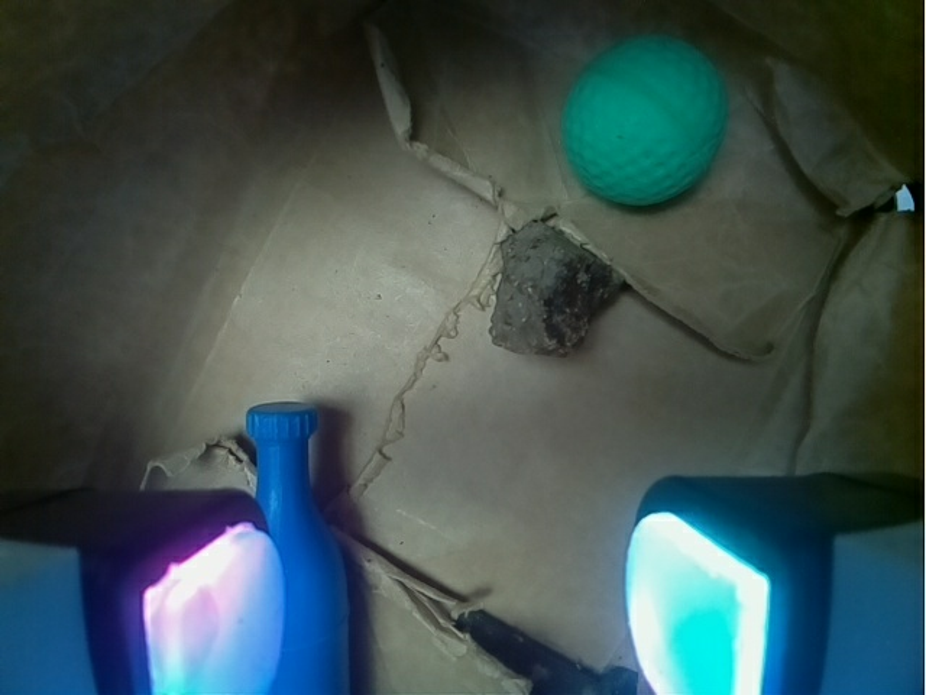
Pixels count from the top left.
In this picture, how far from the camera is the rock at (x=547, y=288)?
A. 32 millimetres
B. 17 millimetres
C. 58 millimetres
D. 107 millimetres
D. 107 millimetres

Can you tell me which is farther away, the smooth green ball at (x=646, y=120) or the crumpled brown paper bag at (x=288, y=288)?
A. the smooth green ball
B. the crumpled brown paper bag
B. the crumpled brown paper bag

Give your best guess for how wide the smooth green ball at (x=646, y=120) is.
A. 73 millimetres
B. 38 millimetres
B. 38 millimetres

